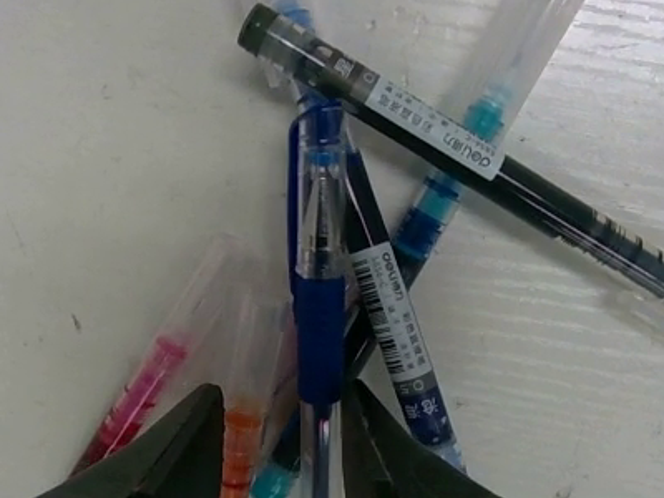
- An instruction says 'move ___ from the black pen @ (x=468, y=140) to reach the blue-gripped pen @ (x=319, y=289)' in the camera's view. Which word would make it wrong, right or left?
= right
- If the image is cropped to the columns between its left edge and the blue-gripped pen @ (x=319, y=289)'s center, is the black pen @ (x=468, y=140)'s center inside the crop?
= no
